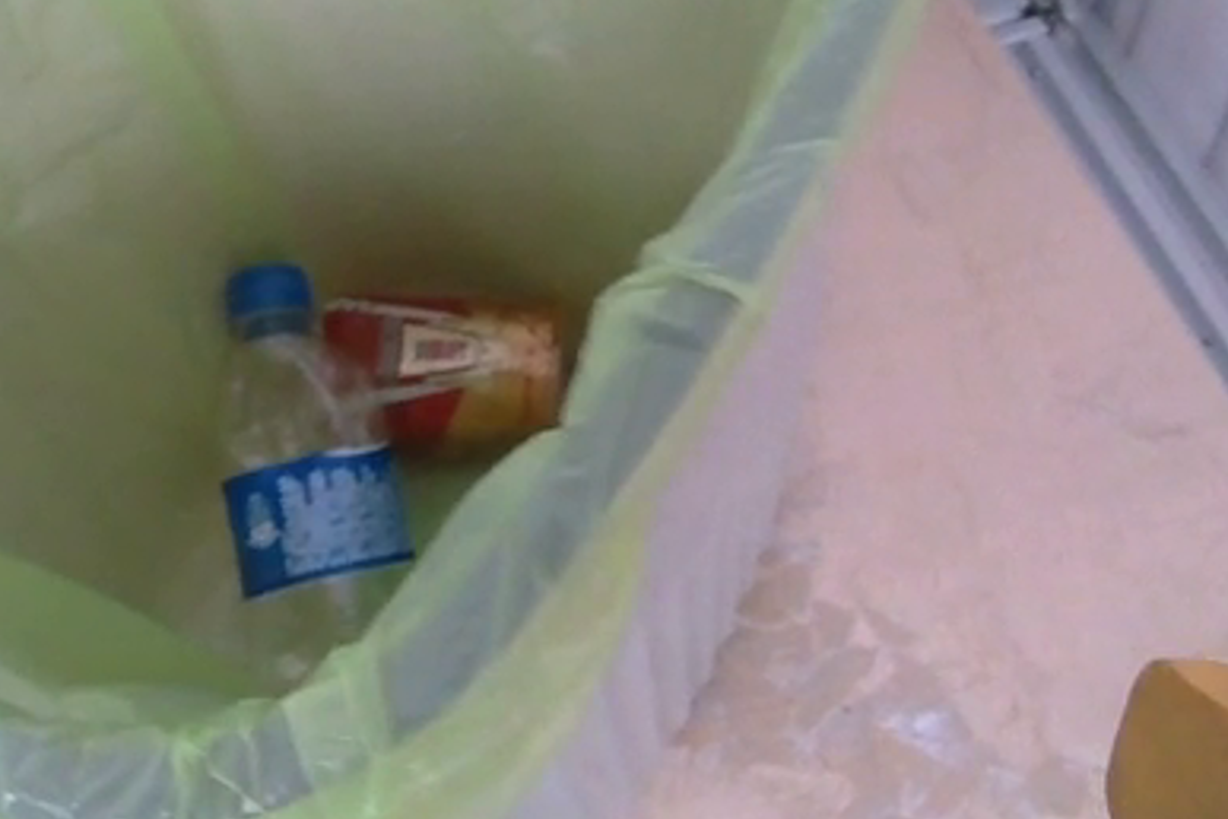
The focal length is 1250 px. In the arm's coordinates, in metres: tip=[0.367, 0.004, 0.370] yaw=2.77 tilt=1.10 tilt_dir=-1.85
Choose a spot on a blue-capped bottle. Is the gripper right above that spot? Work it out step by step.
Blue-capped bottle: pixel (312, 493)
Spot straight below the gripper: below the picture
Offset right in the picture ≈ -0.115 m
Offset up in the picture ≈ 0.156 m
Picture right, in the arm's axes = (cos(yaw), sin(yaw)) = (cos(2.77), sin(2.77)) = (-0.932, 0.363)
Picture up, in the arm's axes = (-sin(yaw), cos(yaw)) = (-0.363, -0.932)
Move = offset right · picture right + offset up · picture up = -0.115 · (-0.932, 0.363) + 0.156 · (-0.363, -0.932) = (0.051, -0.187) m
Target = tip + move = (0.367, 0.004) + (0.051, -0.187) = (0.418, -0.183) m
Distance to move = √(0.051² + (-0.187)²) = 0.194 m
Lined up (within 0.02 m)? 0.194 ≥ 0.02, so no
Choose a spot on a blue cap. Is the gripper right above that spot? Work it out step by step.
Blue cap: pixel (271, 287)
Spot straight below the gripper: below the picture
Offset right in the picture ≈ -0.131 m
Offset up in the picture ≈ 0.230 m
Picture right, in the arm's axes = (cos(yaw), sin(yaw)) = (cos(2.77), sin(2.77)) = (-0.932, 0.363)
Picture up, in the arm's axes = (-sin(yaw), cos(yaw)) = (-0.363, -0.932)
Move = offset right · picture right + offset up · picture up = -0.131 · (-0.932, 0.363) + 0.230 · (-0.363, -0.932) = (0.039, -0.262) m
Target = tip + move = (0.367, 0.004) + (0.039, -0.262) = (0.406, -0.258) m
Distance to move = √(0.039² + (-0.262)²) = 0.265 m
Lined up (within 0.02 m)? 0.265 ≥ 0.02, so no
